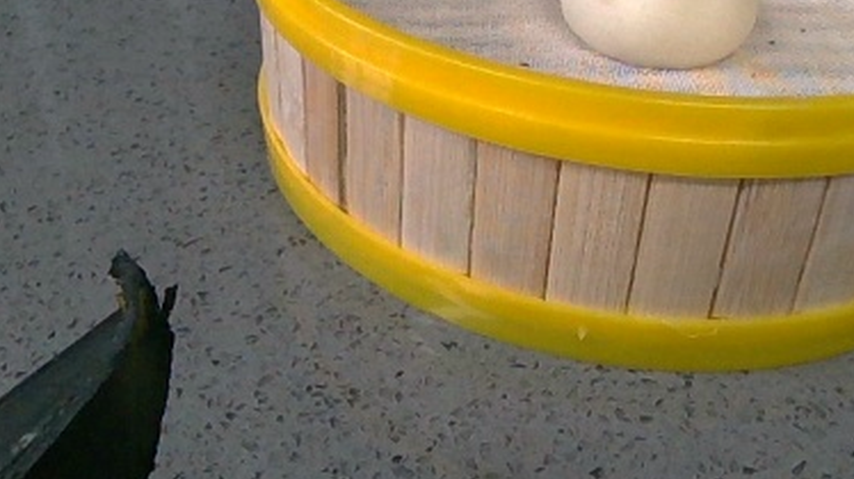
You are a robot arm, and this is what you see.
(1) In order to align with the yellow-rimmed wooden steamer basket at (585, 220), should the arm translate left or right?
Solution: Going by the photo, right.
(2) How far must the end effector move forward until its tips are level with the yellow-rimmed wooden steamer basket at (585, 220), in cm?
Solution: 7.3 centimetres from the fingertips.
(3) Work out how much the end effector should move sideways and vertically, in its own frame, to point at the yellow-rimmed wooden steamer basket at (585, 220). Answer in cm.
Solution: The gripper should go 1.6 centimetres right and 3.6 centimetres down.
